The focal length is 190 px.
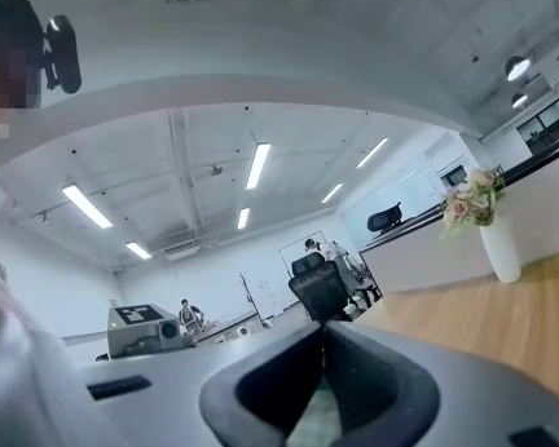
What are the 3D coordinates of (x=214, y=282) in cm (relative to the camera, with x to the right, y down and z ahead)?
(-176.3, 154.0, 511.2)

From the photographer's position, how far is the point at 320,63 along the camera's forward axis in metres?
1.326

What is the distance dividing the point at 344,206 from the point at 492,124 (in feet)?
14.911

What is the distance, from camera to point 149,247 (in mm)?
4753

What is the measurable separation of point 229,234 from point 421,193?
512.6 cm

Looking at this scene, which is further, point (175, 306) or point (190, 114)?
point (175, 306)

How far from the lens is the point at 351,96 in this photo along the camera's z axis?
1.433 meters

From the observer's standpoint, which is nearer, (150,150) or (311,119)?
(150,150)

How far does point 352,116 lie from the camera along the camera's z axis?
3379 mm

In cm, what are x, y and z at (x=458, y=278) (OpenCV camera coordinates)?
(59.6, 19.4, 47.1)

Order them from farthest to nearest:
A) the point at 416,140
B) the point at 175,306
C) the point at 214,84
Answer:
the point at 175,306 > the point at 416,140 > the point at 214,84

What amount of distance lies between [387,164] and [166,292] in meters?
6.703

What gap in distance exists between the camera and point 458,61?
1939 millimetres

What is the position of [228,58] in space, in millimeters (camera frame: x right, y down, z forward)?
(-372, -1029, 1034)

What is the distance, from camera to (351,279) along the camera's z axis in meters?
1.932

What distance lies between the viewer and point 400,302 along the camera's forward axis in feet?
2.052

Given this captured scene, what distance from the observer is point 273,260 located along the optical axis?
5541 millimetres

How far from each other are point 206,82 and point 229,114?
1920 mm

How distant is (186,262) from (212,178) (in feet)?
8.336

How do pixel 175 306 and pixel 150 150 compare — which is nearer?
pixel 150 150

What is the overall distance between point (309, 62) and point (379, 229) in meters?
1.449

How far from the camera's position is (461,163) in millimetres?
3020

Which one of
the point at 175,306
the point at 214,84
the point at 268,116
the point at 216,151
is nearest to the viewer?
the point at 214,84
